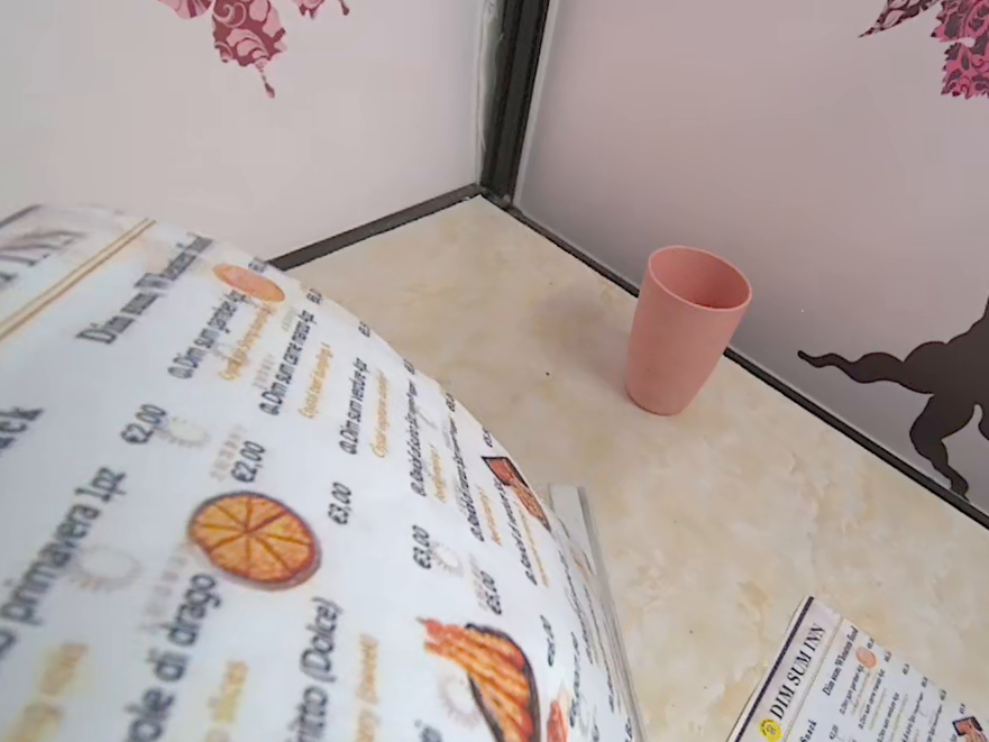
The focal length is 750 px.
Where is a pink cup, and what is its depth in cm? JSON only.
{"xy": [702, 275], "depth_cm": 57.4}
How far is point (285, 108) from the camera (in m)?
0.612
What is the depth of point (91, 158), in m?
0.513
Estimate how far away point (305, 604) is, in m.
0.077
